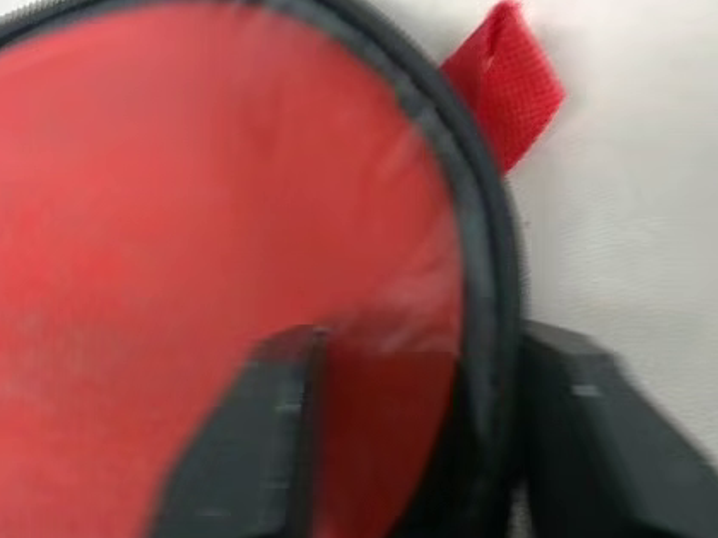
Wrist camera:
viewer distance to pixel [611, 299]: 11.2 centimeters
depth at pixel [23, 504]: 10.3 centimeters
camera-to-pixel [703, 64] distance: 12.3 centimeters
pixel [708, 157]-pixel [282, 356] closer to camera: Pixel [282, 356]
